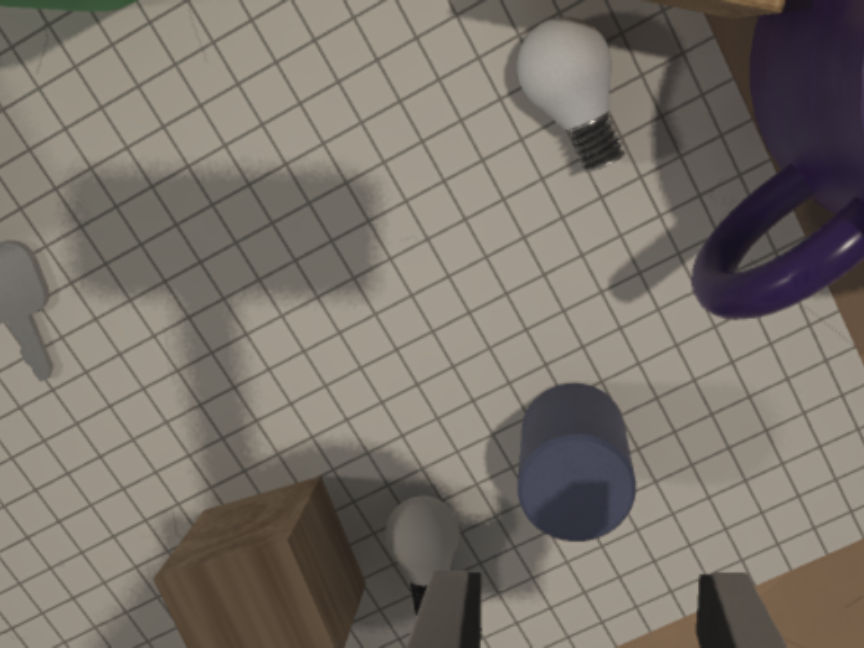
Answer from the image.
The camera is separated from the block @ (265,573) by 25 cm.
The gripper's remaining advance to be level with the cylinder @ (575,463) is 7 cm.
For the jaws to point directly at the bulb @ (573,85), the camera frame direction is up.
